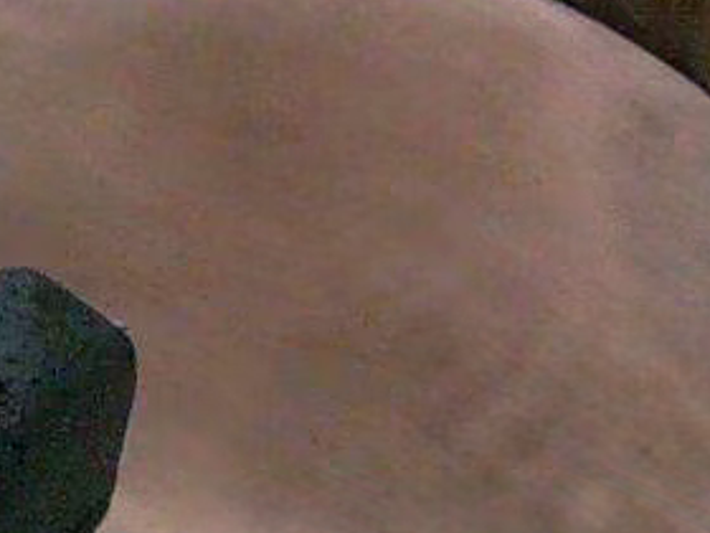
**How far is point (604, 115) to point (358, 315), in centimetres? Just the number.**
23.8

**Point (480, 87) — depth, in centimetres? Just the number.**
60.3

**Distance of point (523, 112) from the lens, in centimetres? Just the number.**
59.1

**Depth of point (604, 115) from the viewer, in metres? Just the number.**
0.607

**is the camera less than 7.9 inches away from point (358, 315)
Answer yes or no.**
no

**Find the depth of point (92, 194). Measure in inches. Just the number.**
20.0

